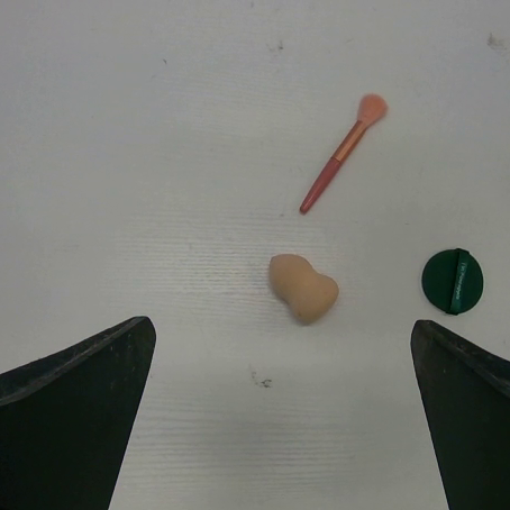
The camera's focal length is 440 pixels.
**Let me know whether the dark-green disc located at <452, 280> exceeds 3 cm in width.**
yes

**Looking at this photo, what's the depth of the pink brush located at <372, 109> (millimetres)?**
Estimated at 359 mm.

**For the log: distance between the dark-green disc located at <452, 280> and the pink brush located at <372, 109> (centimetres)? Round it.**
I get 15 cm.

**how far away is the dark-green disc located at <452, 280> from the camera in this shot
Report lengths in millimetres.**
Around 349 mm.

